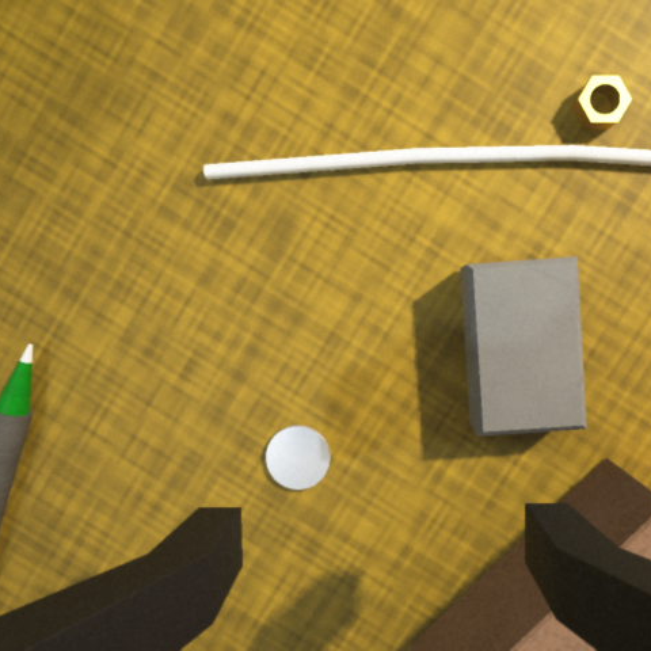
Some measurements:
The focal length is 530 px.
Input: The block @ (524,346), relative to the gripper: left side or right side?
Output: The answer is right.
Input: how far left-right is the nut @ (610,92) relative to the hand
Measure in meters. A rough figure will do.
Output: 0.07 m to the right, more or less.
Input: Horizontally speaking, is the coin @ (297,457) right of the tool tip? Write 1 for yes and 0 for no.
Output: 0
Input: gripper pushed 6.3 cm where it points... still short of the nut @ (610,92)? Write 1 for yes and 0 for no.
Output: 0
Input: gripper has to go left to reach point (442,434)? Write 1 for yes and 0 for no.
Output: 0
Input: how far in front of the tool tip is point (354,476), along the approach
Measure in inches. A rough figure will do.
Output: 2 in more.
